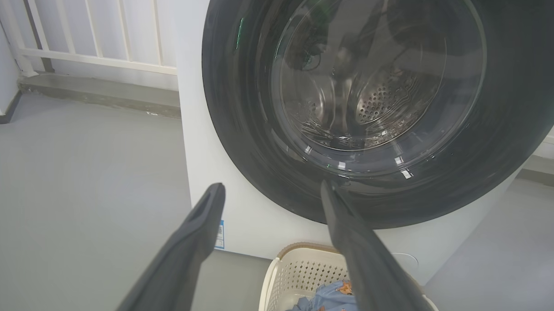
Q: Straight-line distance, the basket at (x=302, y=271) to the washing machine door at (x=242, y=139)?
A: I'd say 33.9 centimetres.
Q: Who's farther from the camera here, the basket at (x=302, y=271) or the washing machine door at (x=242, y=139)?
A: The basket is farther.
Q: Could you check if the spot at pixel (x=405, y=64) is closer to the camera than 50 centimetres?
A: Yes.
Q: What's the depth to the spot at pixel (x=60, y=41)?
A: I'd estimate 136.9 centimetres.
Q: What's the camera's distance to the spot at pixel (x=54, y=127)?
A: Approximately 109.7 centimetres.
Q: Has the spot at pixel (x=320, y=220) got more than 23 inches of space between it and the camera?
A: No.
